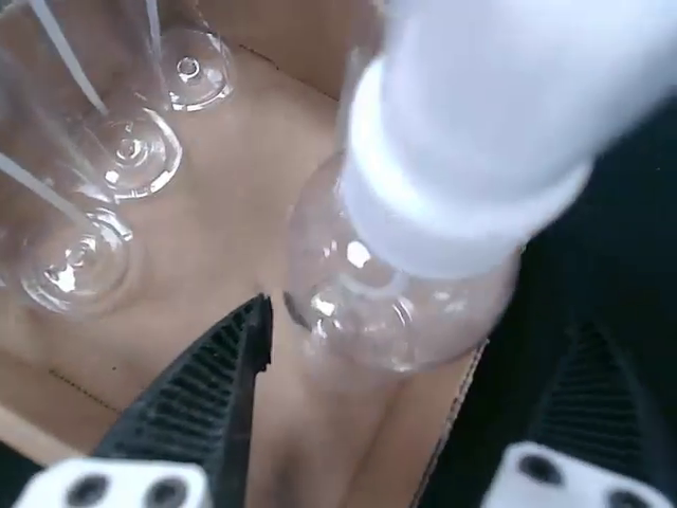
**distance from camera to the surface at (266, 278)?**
The depth is 16.4 cm.

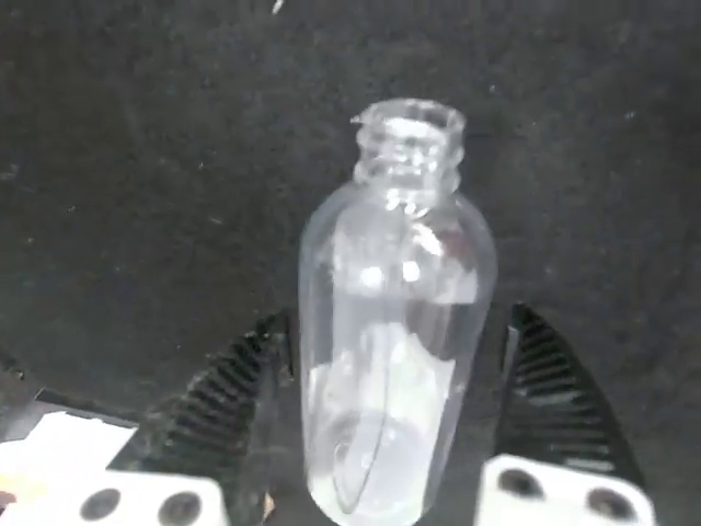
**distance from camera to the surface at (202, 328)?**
The depth is 15.3 cm.

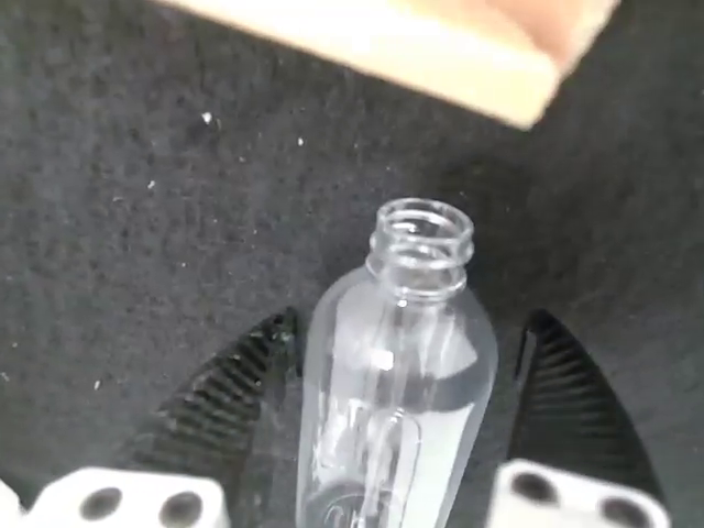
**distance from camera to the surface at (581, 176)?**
The depth is 10.5 cm.

